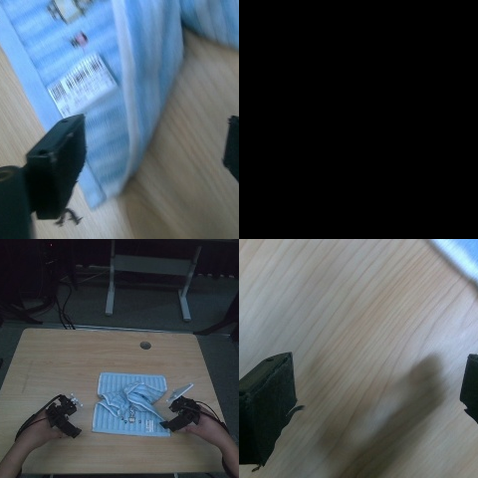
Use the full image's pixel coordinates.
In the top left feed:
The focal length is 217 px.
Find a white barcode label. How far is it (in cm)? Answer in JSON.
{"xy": [82, 84], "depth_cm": 14.1}
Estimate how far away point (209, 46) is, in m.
0.143
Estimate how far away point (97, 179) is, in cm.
13.2
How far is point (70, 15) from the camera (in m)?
0.150
